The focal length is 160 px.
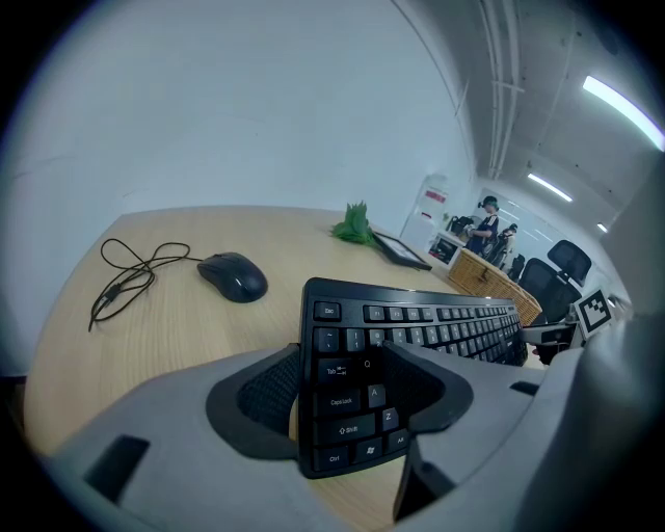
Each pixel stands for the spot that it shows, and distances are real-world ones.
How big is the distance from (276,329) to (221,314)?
0.219 ft

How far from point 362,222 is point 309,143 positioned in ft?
1.362

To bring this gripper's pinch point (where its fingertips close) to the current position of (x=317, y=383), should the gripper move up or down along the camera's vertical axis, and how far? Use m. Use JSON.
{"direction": "down", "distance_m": 0.024}

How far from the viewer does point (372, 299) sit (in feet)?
0.385

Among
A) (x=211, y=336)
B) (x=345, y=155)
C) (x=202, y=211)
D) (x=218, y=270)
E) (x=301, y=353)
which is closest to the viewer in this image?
(x=301, y=353)

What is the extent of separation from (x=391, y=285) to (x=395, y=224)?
3.958ft

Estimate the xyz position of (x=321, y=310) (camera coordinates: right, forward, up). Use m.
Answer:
(-0.010, 0.107, -0.030)

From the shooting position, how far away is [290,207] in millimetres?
632

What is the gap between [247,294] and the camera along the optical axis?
0.567 feet

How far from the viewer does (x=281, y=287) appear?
21.8 cm

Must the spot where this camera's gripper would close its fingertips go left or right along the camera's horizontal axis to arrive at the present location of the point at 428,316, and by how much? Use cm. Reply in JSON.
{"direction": "right", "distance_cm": 7.3}

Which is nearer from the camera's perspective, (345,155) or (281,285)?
(281,285)

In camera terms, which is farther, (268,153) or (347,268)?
(268,153)

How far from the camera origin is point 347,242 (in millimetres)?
439

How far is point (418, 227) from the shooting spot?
1.382 meters

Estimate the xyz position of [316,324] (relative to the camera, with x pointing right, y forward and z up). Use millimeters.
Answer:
(-13, 103, -40)

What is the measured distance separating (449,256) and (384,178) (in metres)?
2.637

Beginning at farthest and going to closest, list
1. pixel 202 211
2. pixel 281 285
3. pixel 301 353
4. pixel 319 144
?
pixel 319 144 > pixel 202 211 > pixel 281 285 > pixel 301 353

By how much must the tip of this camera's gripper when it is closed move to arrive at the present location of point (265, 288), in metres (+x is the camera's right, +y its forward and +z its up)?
(-0.101, 0.085, 0.025)

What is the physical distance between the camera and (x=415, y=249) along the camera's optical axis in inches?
22.70

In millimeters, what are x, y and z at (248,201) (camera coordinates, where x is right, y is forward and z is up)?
(-323, 515, 244)

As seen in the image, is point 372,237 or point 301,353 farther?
point 372,237

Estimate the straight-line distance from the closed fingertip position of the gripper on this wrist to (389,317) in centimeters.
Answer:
3.6

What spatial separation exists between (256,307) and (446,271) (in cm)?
56.7

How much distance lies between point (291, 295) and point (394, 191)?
115.9 centimetres

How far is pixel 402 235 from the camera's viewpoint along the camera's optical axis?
4.948ft

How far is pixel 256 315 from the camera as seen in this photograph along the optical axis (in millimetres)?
166
